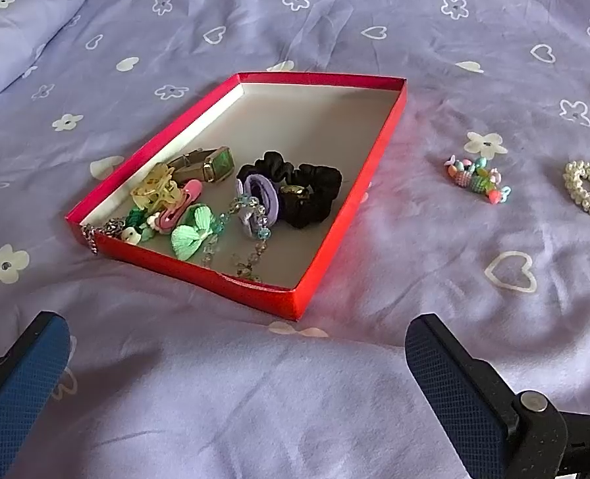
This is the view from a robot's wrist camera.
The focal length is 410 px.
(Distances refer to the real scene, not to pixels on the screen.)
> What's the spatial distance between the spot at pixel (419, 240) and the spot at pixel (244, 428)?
17.3cm.
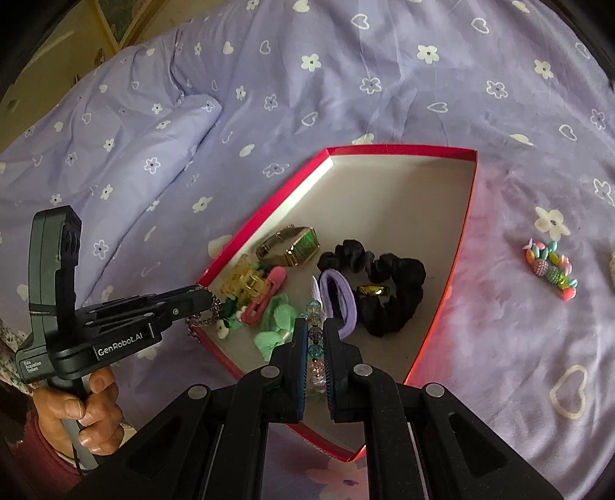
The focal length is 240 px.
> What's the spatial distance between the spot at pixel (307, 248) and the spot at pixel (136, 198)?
51.2cm.
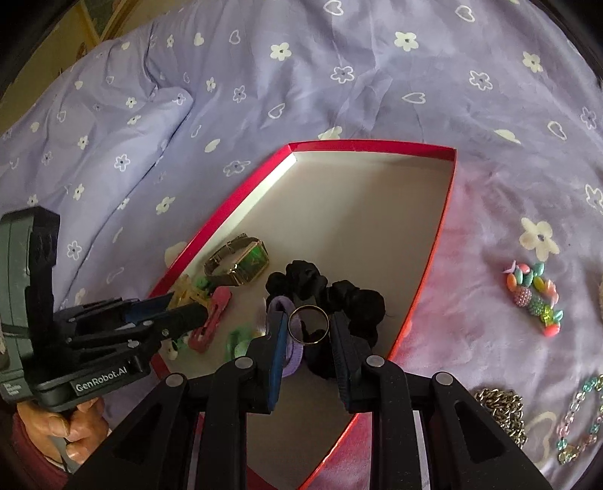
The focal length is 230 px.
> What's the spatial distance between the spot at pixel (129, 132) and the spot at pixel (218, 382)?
66.0cm.
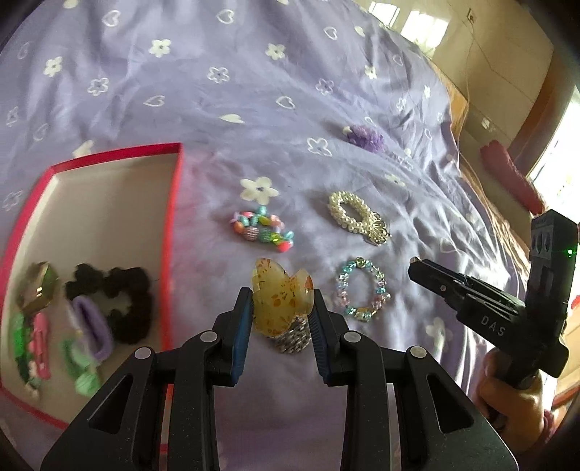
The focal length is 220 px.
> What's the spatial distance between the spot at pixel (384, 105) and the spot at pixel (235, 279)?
58.7cm.
